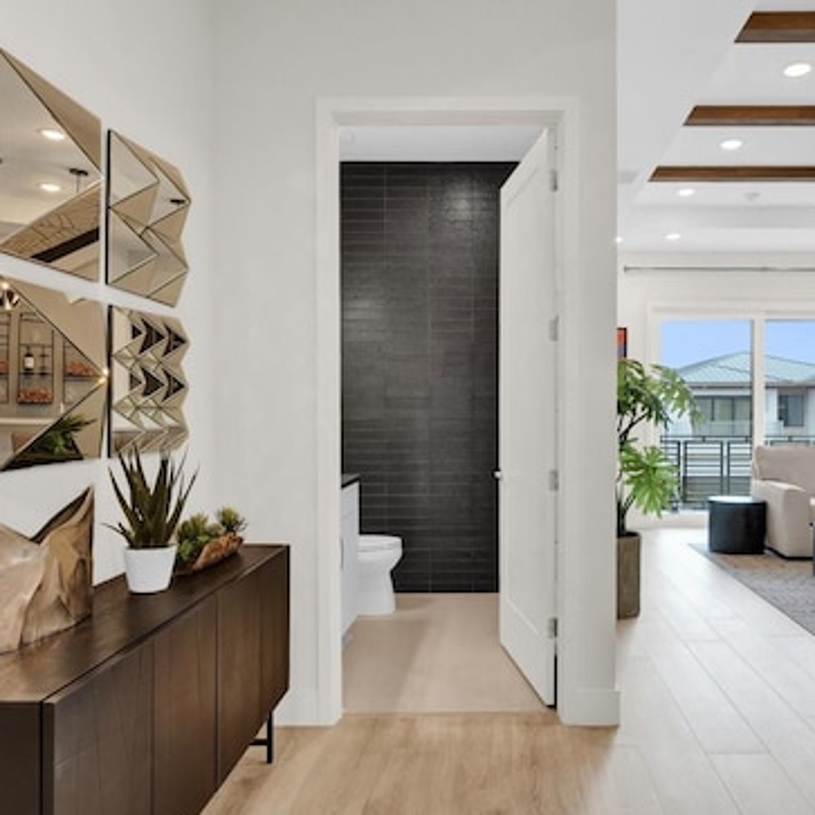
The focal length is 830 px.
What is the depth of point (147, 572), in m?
2.057
